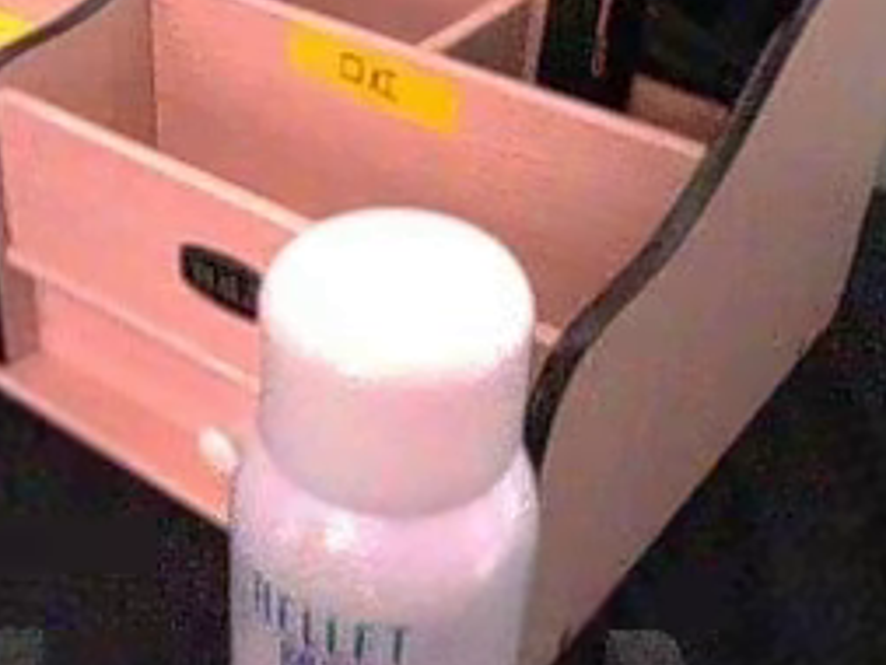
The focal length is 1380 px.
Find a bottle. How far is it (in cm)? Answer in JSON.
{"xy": [383, 491], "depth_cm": 17.4}
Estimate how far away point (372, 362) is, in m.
0.165
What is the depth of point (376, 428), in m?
0.168
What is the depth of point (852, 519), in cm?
34.1
